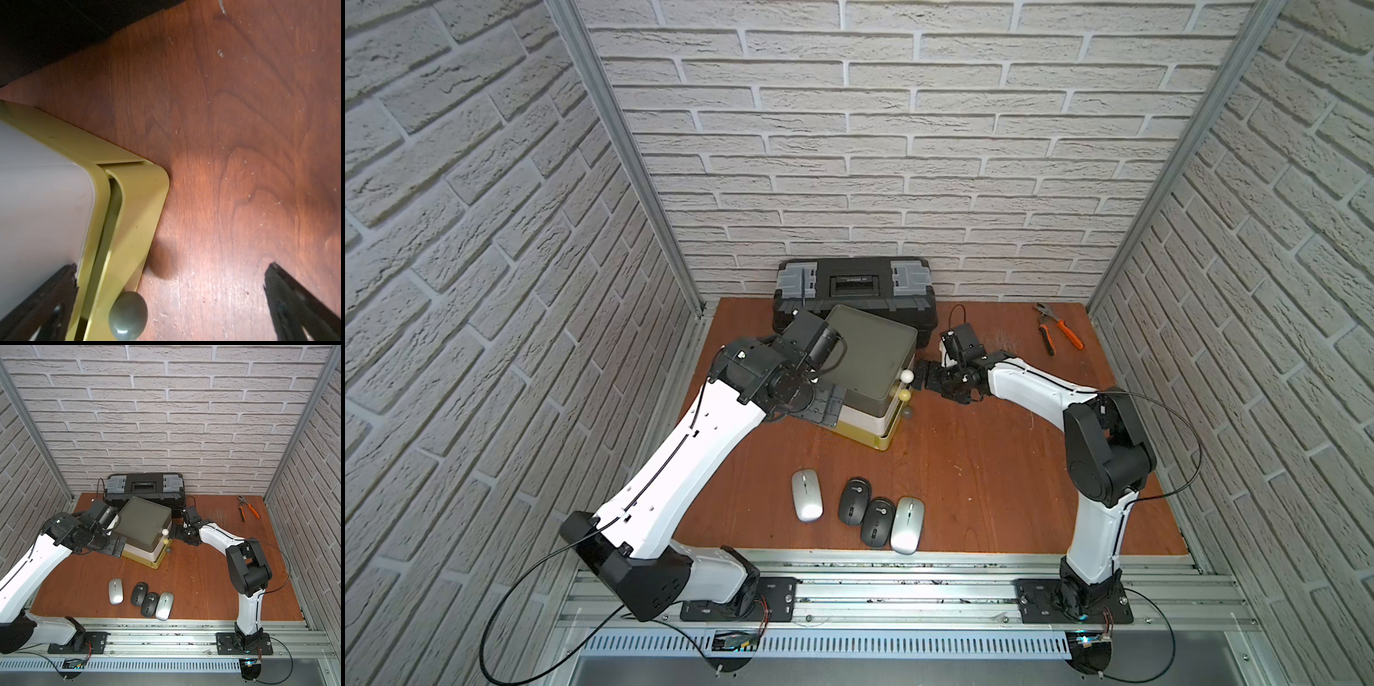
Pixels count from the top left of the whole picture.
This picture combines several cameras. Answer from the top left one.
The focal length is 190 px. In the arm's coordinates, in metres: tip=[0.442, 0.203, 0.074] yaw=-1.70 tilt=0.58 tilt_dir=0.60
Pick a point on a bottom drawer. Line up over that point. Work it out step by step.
Bottom drawer: at (135, 200)
Spot straight below the gripper: (204, 233)
Gap right in the image ≈ -0.030 m
Gap up in the image ≈ 0.031 m
Image right, in the arm's axes = (cos(yaw), sin(yaw)) = (cos(-1.70), sin(-1.70)) = (-0.129, -0.992)
Image up, in the arm's axes = (-sin(yaw), cos(yaw)) = (0.992, -0.129)
Move = gap right × image right + gap up × image up = -0.030 × (-0.129, -0.992) + 0.031 × (0.992, -0.129) = (0.035, 0.026) m
Goal = tip + move = (0.442, 0.203) + (0.035, 0.026) = (0.477, 0.229) m
Length of the move = √(0.035² + 0.026²) = 0.044 m
Lined up already (within 0.02 m)? 0.044 ≥ 0.02, so no
